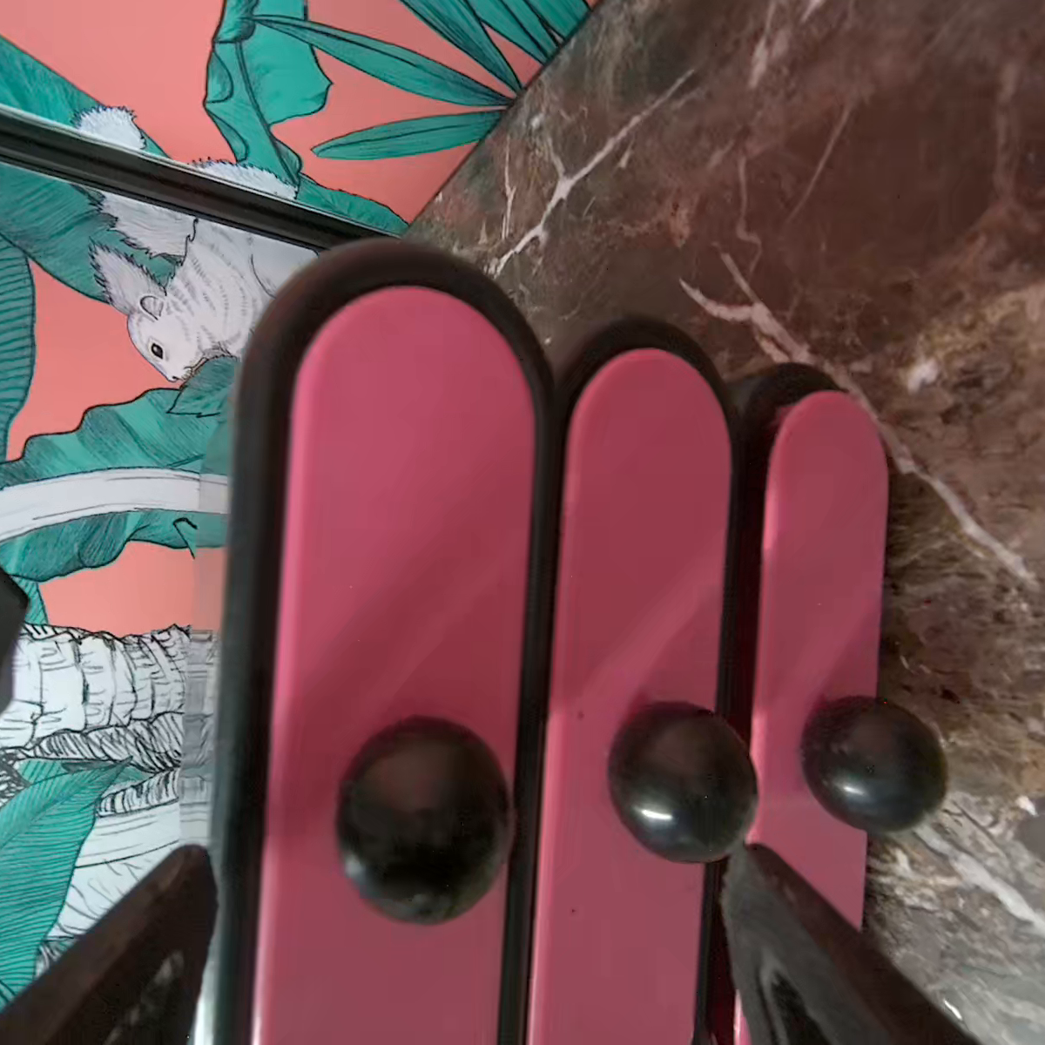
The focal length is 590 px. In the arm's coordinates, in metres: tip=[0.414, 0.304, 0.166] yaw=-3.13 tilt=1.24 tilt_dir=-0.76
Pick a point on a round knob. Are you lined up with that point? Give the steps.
Round knob: pixel (421, 799)
Where the gripper would land if lowered vertically: (466, 871)
Offset right in the image: about -0.003 m
Offset up in the image: about 0.011 m
Image right, in the arm's axes = (cos(yaw), sin(yaw)) = (cos(-3.13), sin(-3.13)) = (-1.000, -0.012)
Image up, in the arm's axes = (-sin(yaw), cos(yaw)) = (0.012, -1.000)
Move = offset right * image right + offset up * image up = -0.003 * (-1.000, -0.012) + 0.011 * (0.012, -1.000) = (0.003, -0.011) m
Goal = tip + move = (0.414, 0.304) + (0.003, -0.011) = (0.417, 0.293) m
Length of the move = sqrt(0.003^2 + (-0.011)^2) = 0.011 m
Lined up (within 0.02 m)? 0.011 < 0.02, so yes
